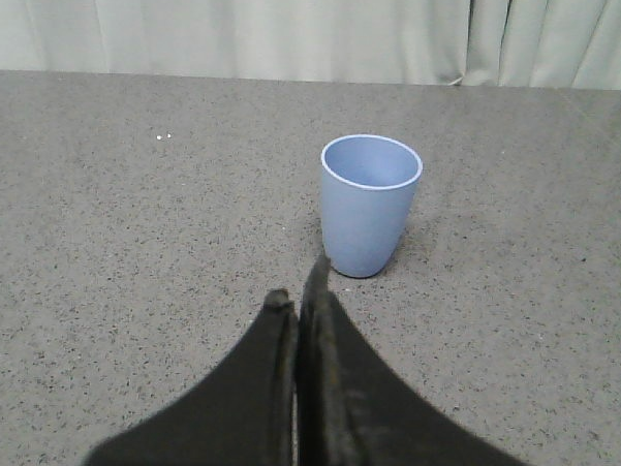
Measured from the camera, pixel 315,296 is 117 mm away.
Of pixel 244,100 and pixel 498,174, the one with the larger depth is pixel 244,100.
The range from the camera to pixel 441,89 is 762 mm.
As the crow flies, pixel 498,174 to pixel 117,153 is 436 mm.
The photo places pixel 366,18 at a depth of 701 mm.
